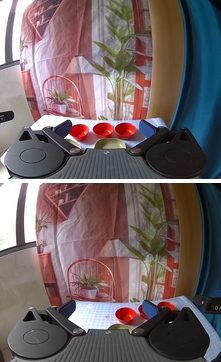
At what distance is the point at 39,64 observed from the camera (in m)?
0.775

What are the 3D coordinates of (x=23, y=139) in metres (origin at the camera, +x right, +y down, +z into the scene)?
(-0.072, 0.038, 0.062)

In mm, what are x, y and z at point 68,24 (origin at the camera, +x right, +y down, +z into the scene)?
(-284, -546, 605)

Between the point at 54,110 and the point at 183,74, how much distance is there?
1151mm

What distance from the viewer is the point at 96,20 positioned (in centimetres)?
56.9

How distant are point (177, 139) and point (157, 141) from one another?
0.018 m

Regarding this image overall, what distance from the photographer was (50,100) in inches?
34.99

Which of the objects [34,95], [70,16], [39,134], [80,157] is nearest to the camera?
[80,157]

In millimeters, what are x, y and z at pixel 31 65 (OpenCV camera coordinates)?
(-738, -311, 795)

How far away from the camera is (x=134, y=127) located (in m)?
0.561

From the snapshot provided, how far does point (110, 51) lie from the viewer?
63.6cm

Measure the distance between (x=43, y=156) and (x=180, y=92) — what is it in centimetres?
83.4

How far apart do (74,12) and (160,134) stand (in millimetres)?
874

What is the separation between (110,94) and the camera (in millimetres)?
752

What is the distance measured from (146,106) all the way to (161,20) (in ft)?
2.127

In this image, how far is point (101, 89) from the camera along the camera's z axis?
752 mm

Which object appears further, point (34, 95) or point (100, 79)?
point (34, 95)

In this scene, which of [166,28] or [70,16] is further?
[70,16]

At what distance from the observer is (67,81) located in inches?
30.67

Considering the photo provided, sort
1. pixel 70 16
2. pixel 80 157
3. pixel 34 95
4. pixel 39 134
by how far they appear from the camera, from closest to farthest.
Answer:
pixel 80 157 → pixel 39 134 → pixel 70 16 → pixel 34 95

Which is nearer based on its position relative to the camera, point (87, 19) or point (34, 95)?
point (87, 19)

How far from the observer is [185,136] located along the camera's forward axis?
6.7 centimetres

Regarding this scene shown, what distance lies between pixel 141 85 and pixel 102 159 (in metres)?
0.681
